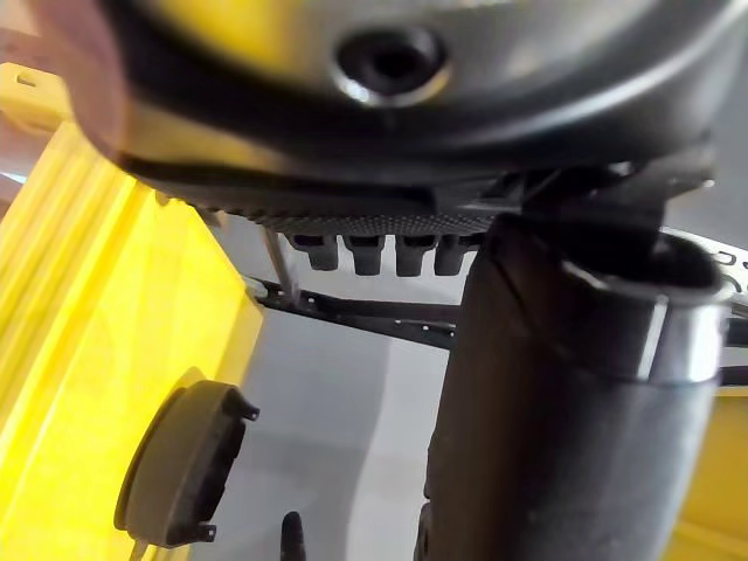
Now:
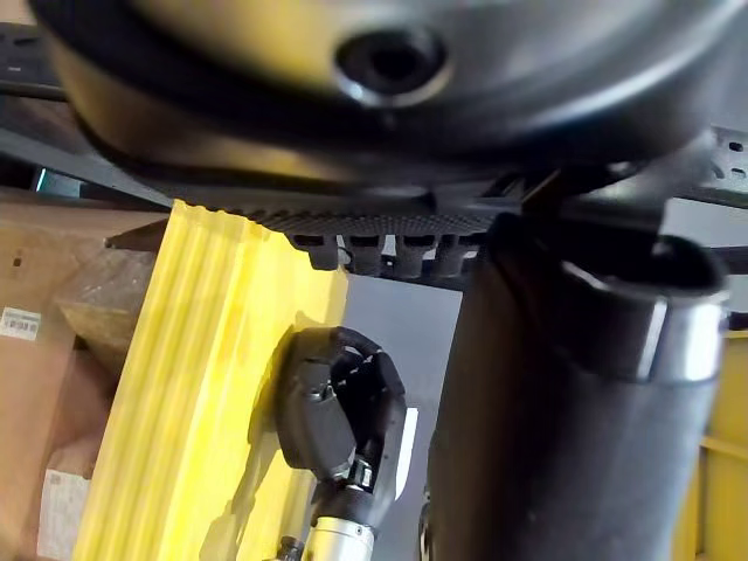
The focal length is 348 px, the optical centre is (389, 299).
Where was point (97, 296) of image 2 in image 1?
out of view
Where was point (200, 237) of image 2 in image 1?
[15, 273]
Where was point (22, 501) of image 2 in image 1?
out of view
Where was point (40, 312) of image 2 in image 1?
out of view
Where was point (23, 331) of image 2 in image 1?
out of view
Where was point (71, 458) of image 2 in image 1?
out of view
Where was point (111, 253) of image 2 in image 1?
out of view
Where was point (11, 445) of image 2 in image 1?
out of view
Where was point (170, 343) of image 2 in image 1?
out of view
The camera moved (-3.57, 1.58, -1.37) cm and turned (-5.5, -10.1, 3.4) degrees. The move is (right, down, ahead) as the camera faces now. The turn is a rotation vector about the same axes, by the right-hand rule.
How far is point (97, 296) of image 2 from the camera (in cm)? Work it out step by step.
In image 1: out of view, so can't triangulate
Depth by eye ~ 39.0 cm
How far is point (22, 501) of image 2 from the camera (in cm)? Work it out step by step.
In image 1: out of view, so can't triangulate
Depth by eye ~ 39.3 cm
